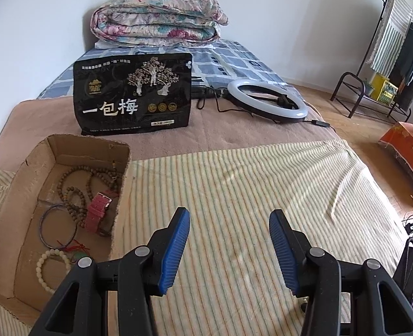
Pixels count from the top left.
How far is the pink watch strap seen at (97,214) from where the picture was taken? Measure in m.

roughly 0.194 m

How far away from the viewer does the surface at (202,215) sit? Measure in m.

roughly 0.278 m

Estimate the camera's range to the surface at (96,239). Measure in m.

roughly 0.220 m

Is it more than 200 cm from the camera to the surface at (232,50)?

nope

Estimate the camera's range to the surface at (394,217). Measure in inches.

roughly 12.4 in

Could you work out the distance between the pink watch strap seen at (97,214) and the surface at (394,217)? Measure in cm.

roughly 59.3 cm

